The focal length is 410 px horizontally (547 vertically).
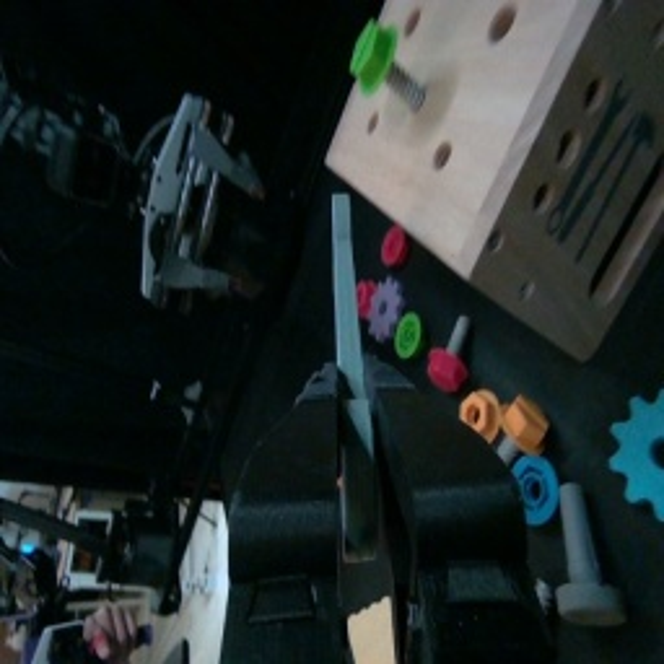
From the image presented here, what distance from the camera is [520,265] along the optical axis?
21.1 centimetres

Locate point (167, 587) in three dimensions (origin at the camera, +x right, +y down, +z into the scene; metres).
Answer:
(-0.333, 0.386, 0.807)

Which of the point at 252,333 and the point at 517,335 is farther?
the point at 252,333

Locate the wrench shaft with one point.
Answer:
[346,325]

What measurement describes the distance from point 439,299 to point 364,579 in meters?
0.215

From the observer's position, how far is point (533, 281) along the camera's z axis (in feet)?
0.715

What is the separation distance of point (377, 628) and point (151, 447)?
28.86 inches

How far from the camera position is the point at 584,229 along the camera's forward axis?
21.8cm

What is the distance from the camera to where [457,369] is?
334 mm

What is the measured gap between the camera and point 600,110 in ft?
0.633

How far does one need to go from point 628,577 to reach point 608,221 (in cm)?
14.7

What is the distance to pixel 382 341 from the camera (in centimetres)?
44.8

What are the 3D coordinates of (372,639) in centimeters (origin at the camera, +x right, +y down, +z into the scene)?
(3.4, 20.8, 36.3)

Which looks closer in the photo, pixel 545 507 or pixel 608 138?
pixel 608 138

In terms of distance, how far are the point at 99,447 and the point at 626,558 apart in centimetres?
94.6

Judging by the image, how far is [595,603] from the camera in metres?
0.208

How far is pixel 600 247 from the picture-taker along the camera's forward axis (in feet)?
0.748

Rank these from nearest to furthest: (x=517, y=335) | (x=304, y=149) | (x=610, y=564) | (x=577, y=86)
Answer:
(x=577, y=86)
(x=610, y=564)
(x=517, y=335)
(x=304, y=149)
